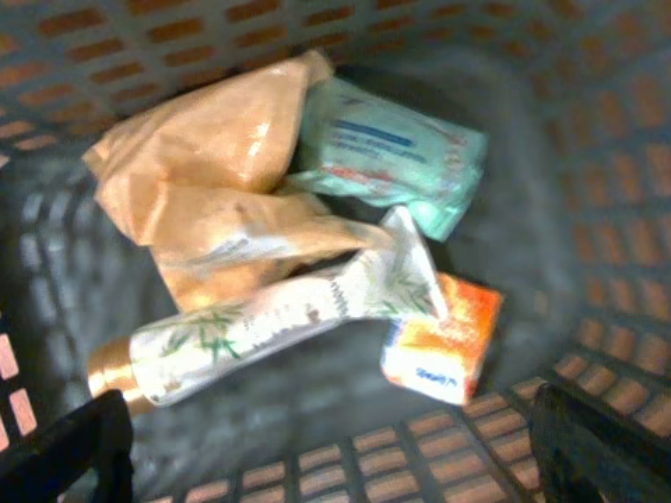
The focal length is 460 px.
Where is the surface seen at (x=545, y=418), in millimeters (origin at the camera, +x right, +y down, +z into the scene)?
(41, 33, 88)

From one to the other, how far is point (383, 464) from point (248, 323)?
0.367 feet

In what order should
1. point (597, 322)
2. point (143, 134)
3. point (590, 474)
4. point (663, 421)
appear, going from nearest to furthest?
point (590, 474), point (663, 421), point (143, 134), point (597, 322)

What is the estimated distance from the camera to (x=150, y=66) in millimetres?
235

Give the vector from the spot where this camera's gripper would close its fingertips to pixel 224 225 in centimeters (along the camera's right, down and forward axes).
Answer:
(-5.8, -4.8, 14.8)

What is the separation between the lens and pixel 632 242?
0.252m

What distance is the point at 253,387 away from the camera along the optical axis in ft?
0.998

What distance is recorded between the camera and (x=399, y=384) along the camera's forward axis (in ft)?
0.981

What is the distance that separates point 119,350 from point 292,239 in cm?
11.4

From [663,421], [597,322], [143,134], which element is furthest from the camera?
[597,322]

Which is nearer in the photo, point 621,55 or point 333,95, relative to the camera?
point 621,55

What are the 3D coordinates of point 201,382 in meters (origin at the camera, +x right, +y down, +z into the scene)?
(-0.075, 0.073, 0.254)

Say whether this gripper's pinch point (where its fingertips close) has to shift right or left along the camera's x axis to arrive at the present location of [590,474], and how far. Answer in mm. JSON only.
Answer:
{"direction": "right", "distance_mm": 43}

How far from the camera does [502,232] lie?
0.313m

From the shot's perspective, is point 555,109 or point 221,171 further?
point 555,109

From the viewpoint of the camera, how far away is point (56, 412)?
28.9cm

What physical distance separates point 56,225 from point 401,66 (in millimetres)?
251

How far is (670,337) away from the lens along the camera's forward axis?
0.777 ft

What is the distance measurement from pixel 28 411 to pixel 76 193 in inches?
5.48

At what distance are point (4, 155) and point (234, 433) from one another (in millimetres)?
229

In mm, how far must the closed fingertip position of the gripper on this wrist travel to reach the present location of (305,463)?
209

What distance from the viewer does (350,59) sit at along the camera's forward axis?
0.283m

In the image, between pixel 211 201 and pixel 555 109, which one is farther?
pixel 555 109

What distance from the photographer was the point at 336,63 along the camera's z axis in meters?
0.283

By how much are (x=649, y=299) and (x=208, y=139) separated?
0.859ft

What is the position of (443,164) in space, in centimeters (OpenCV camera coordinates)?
(6.7, -5.4, 28.2)

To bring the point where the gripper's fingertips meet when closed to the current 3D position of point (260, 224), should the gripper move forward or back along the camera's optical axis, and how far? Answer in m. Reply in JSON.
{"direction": "forward", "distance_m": 0.152}
